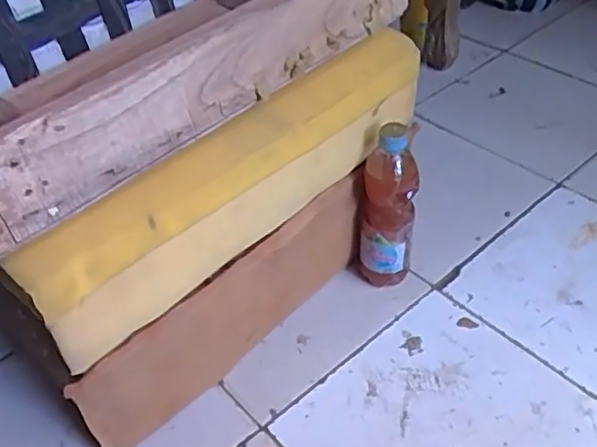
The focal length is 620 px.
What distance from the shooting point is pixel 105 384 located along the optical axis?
56.0 cm

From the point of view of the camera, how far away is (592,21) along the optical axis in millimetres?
1342

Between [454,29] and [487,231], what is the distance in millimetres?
519

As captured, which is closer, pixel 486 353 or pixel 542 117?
pixel 486 353

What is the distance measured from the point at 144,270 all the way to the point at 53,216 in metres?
0.106

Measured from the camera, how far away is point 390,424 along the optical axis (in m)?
0.688

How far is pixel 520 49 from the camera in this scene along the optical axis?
4.222 ft

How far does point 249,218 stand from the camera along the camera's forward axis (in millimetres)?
630

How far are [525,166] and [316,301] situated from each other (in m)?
0.420

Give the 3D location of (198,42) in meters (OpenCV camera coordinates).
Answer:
(-0.085, -0.154, 0.521)

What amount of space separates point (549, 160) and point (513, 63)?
324mm

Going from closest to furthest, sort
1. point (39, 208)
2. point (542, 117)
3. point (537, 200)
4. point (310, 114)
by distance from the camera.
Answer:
point (39, 208) → point (310, 114) → point (537, 200) → point (542, 117)

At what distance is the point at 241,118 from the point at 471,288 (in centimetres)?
41.3

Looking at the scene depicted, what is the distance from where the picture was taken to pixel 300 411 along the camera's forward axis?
70.3 centimetres

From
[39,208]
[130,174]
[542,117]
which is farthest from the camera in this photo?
[542,117]

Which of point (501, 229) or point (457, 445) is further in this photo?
point (501, 229)

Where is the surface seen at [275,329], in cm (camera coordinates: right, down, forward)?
(-3.0, 13.4, 78.0)

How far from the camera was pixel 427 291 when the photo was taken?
822 mm

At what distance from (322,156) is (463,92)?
1.949 feet

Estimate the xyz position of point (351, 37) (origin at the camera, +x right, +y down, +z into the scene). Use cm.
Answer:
(5.5, -19.4, 64.8)

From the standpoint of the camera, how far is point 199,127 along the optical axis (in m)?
0.546

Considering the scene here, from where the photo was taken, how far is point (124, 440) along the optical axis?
63.1 centimetres

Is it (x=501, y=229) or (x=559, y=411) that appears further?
(x=501, y=229)
